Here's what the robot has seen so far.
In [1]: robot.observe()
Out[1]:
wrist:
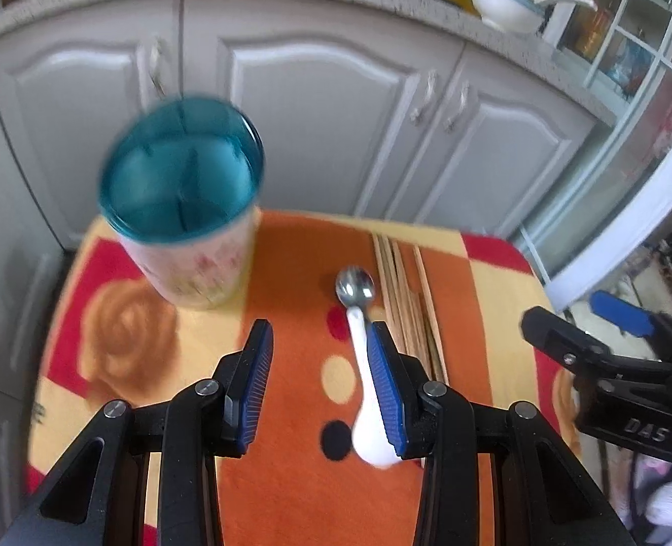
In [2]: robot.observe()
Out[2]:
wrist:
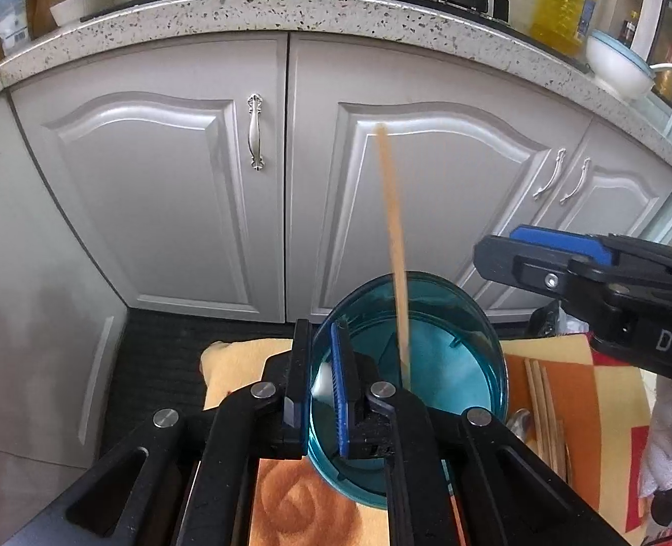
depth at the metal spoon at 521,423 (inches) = 9.4
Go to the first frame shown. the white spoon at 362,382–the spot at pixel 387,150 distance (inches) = 17.9
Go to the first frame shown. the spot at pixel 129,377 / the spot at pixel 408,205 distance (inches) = 25.6
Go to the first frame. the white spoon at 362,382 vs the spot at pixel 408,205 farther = spot at pixel 408,205
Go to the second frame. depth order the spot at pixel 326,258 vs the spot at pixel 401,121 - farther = spot at pixel 326,258
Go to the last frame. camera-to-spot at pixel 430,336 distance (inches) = 7.2
